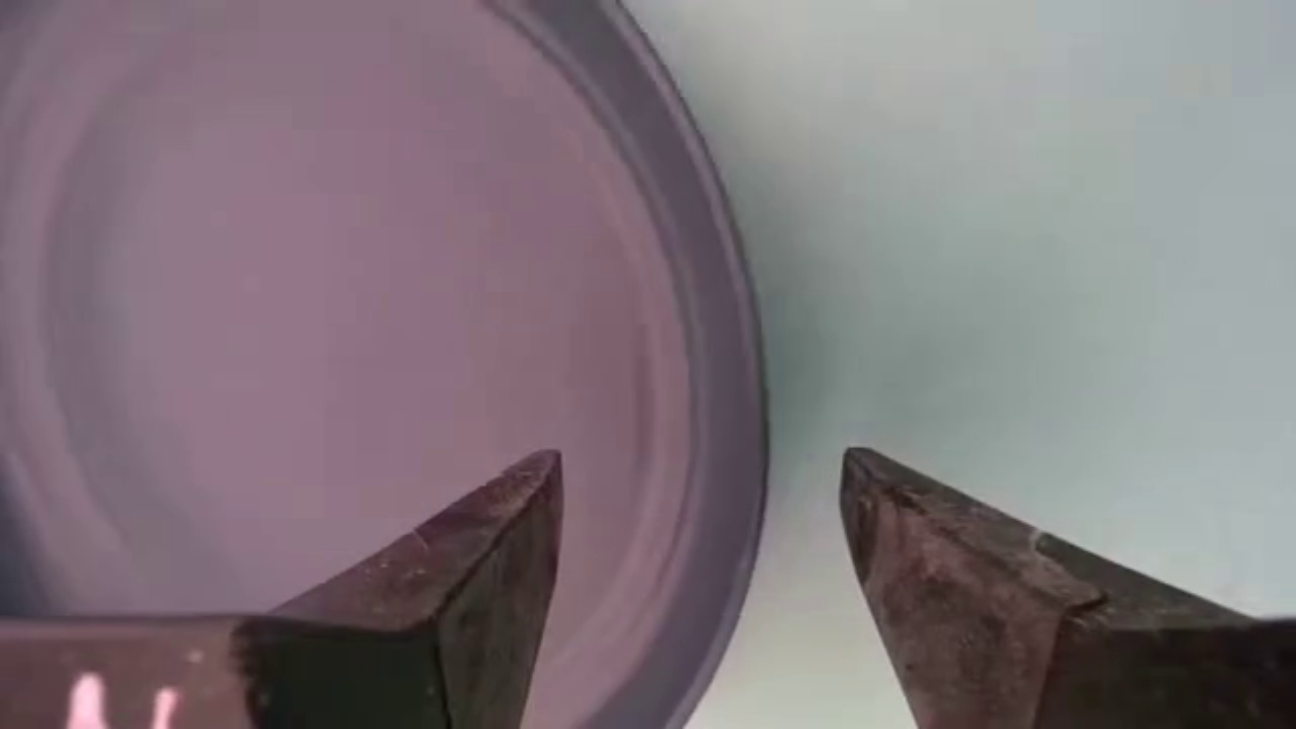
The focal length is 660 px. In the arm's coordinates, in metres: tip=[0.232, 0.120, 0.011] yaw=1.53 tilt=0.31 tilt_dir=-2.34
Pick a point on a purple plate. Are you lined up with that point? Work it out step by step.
Purple plate: pixel (371, 272)
Going straight down, the gripper lands at: (731, 449)
Offset right in the image ≈ -0.078 m
Offset up in the image ≈ 0.036 m
Image right, in the arm's axes = (cos(yaw), sin(yaw)) = (cos(1.53), sin(1.53)) = (0.041, 0.999)
Image up, in the arm's axes = (-sin(yaw), cos(yaw)) = (-0.999, 0.041)
Move = offset right × image right + offset up × image up = -0.078 × (0.041, 0.999) + 0.036 × (-0.999, 0.041) = (-0.039, -0.076) m
Goal = tip + move = (0.232, 0.120) + (-0.039, -0.076) = (0.193, 0.044) m
Distance to move = √((-0.039)² + (-0.076)²) = 0.085 m
Lined up (within 0.02 m)? 0.085 ≥ 0.02, so no
